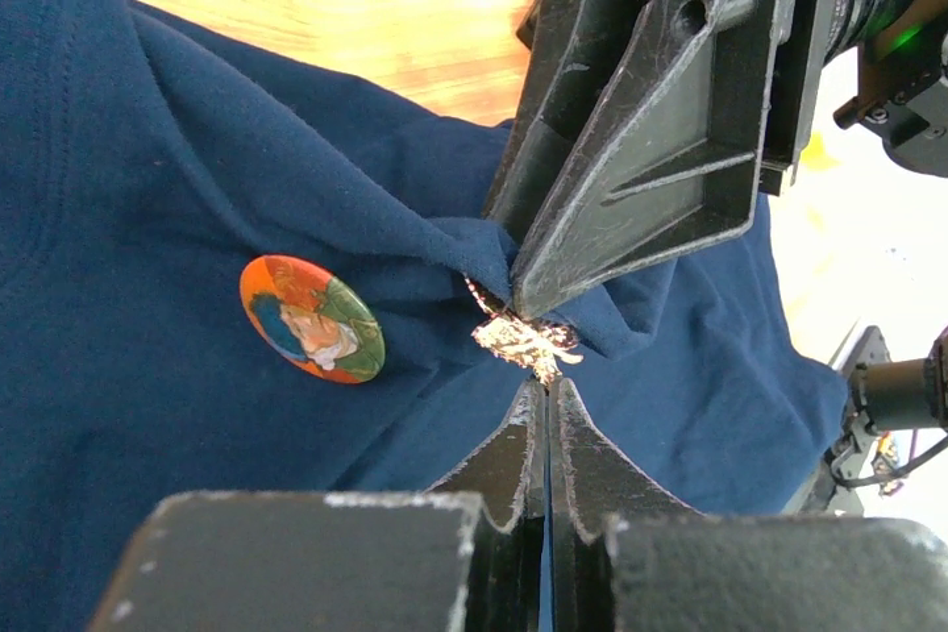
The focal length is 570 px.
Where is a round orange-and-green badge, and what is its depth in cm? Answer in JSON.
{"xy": [311, 319], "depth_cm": 16.5}
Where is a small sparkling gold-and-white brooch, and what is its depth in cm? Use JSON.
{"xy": [524, 337], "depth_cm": 14.5}
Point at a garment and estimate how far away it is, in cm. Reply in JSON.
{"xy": [144, 395], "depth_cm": 16.8}
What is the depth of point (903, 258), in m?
0.733
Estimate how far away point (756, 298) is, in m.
0.434
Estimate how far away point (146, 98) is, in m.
0.140
